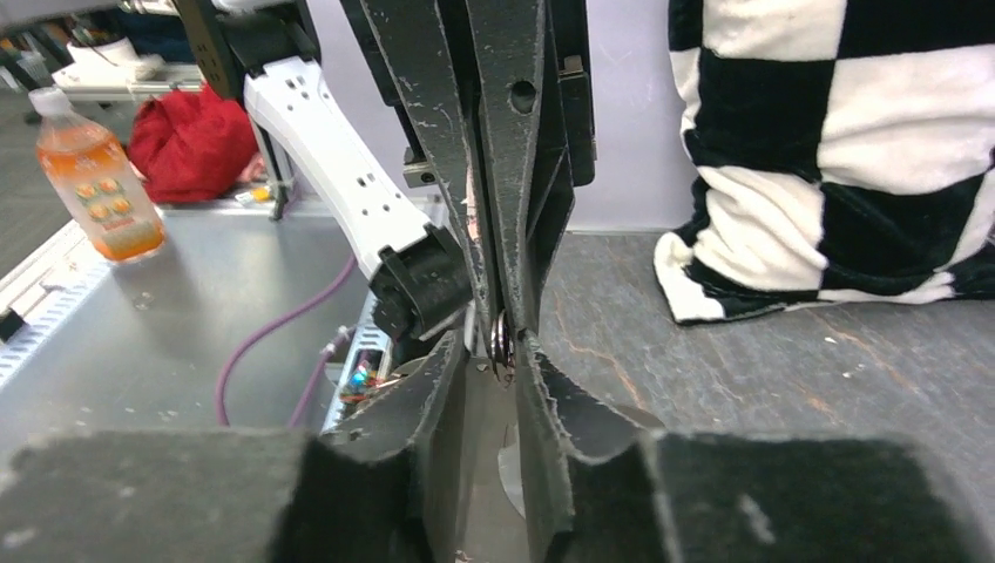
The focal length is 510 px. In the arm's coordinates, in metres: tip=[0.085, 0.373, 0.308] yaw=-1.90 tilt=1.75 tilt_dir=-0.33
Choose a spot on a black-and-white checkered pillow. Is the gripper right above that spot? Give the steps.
Black-and-white checkered pillow: pixel (838, 88)
Spot straight below the gripper: (489, 345)
Offset right in the image ≈ 0.293 m
Offset up in the image ≈ 0.333 m
Image right, in the arm's axes = (cos(yaw), sin(yaw)) = (cos(-1.90), sin(-1.90)) = (-0.323, -0.946)
Image up, in the arm's axes = (-sin(yaw), cos(yaw)) = (0.946, -0.323)
Move = offset right · image right + offset up · image up = 0.293 · (-0.323, -0.946) + 0.333 · (0.946, -0.323) = (0.220, -0.385) m
Goal = tip + move = (0.085, 0.373) + (0.220, -0.385) = (0.305, -0.012) m
Length of the move = √(0.220² + (-0.385)²) = 0.443 m
Lined up (within 0.02 m)? 0.443 ≥ 0.02, so no
